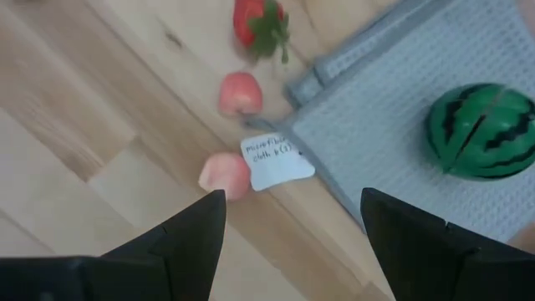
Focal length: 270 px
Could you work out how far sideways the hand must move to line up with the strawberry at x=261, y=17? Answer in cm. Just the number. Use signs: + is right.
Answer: -1.5
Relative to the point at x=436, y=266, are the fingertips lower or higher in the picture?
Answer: higher
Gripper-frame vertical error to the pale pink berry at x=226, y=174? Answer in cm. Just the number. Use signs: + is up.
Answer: -2.2
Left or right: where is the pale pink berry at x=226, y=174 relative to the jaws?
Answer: left
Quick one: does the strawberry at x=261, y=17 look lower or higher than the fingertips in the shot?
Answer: higher
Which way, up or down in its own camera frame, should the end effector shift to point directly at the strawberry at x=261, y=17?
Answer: up
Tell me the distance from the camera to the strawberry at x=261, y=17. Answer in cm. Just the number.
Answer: 16.1
